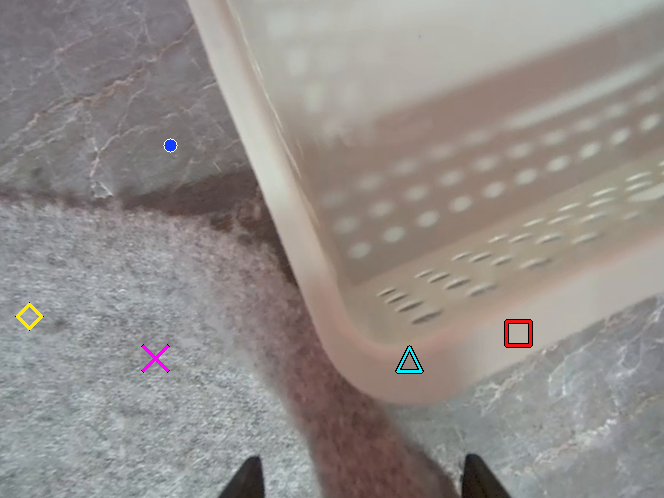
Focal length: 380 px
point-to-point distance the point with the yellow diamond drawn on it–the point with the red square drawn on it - 172 mm.
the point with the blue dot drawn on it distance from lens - 157 mm.
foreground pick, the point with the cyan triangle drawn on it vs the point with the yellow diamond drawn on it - The point with the cyan triangle drawn on it.
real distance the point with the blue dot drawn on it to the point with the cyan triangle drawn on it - 129 mm.
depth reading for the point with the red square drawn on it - 75 mm.
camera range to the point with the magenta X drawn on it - 153 mm.
